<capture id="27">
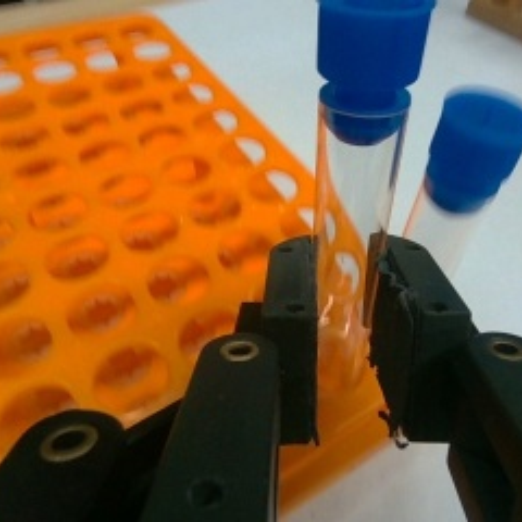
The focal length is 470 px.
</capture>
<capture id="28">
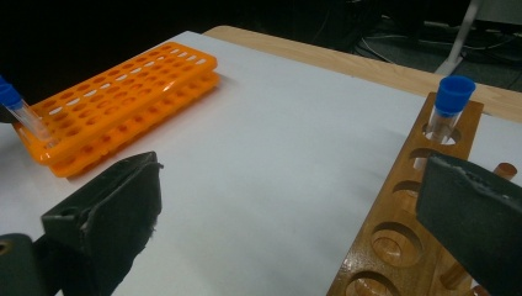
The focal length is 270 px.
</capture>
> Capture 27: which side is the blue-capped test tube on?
right
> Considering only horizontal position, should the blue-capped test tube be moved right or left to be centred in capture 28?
right
